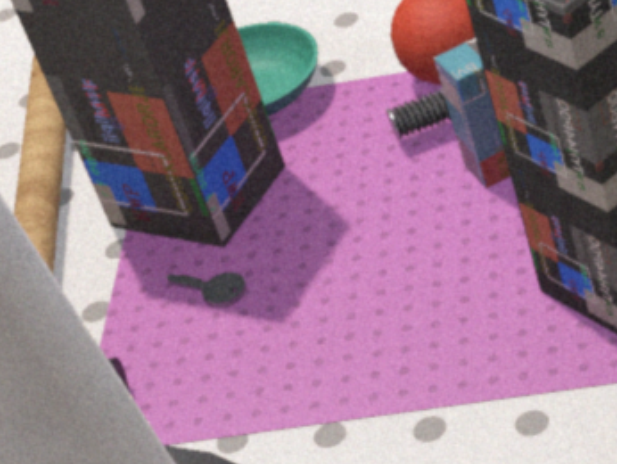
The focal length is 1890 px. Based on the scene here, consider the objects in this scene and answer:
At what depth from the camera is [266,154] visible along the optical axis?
105.3cm

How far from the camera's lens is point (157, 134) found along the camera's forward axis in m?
0.991

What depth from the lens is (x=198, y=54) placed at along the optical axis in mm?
985

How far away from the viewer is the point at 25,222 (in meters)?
1.054

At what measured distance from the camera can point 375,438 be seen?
89.8 cm

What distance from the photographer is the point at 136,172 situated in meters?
1.023

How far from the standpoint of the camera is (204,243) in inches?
40.88
